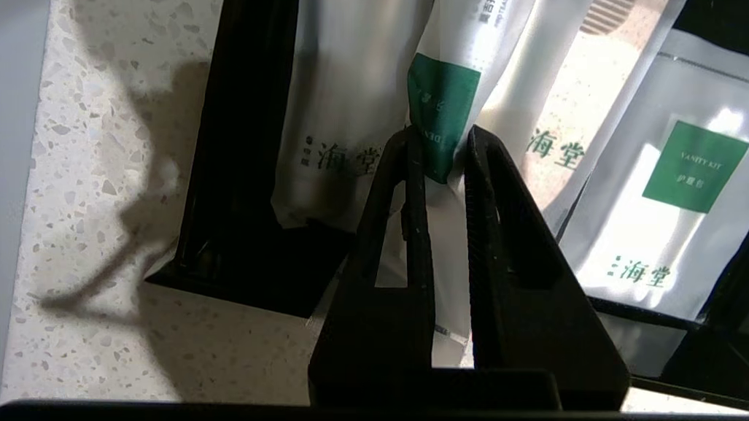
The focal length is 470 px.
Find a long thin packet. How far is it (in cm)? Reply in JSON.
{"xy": [475, 7], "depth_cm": 11.4}
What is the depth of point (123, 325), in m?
0.185
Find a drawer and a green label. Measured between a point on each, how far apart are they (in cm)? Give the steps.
Drawer: at (243, 79), depth ≈ 13.3 cm
Green label: at (688, 188), depth ≈ 16.5 cm
Difference across the image ≈ 14.9 cm
Depth difference = 16.5 - 13.3 = 3.2 cm
Total distance = √(difference across the image² + depth difference²) = √(14.9² + 3.2²) = 15.2 cm
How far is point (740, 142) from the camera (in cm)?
16.1
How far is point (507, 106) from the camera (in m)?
0.151
